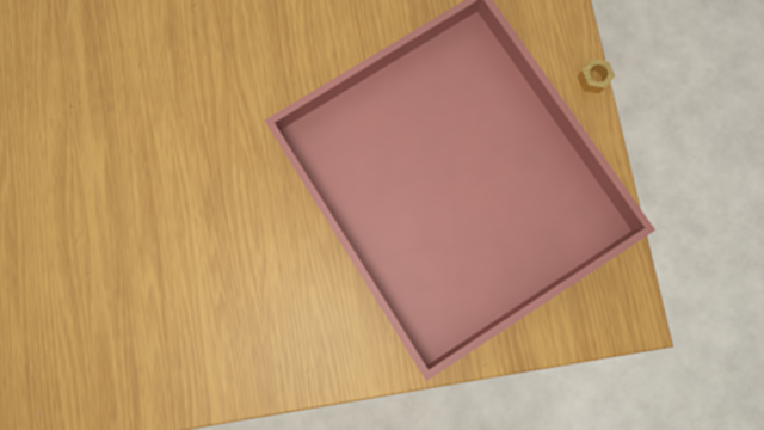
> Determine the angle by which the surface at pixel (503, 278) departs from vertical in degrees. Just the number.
90
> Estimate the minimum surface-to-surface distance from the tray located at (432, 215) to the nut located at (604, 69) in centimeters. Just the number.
3.4
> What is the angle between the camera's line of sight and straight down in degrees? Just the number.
8
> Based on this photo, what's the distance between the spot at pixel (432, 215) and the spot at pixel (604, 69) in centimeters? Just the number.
20.5
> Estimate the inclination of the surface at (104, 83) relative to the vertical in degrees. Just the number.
90
